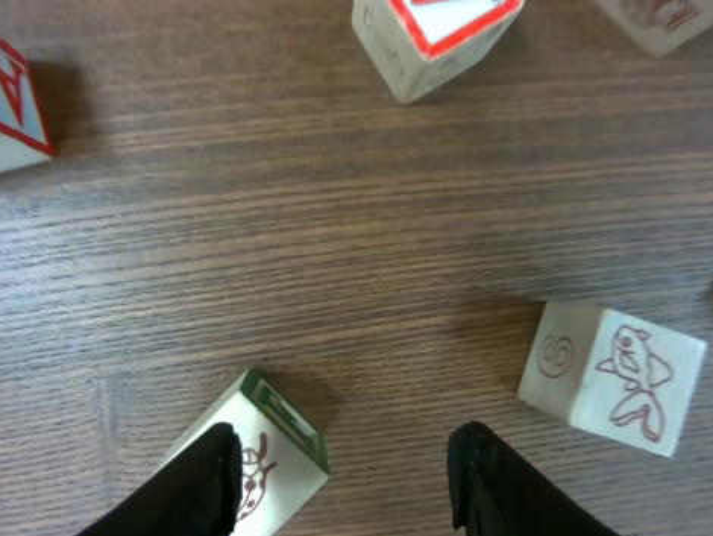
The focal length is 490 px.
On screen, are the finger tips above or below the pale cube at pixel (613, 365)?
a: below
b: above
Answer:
a: below
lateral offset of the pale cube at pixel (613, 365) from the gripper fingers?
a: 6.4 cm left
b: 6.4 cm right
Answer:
b: 6.4 cm right
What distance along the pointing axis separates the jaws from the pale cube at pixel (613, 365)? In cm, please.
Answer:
2.6 cm
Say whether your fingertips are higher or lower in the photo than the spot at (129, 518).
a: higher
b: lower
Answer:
a: higher
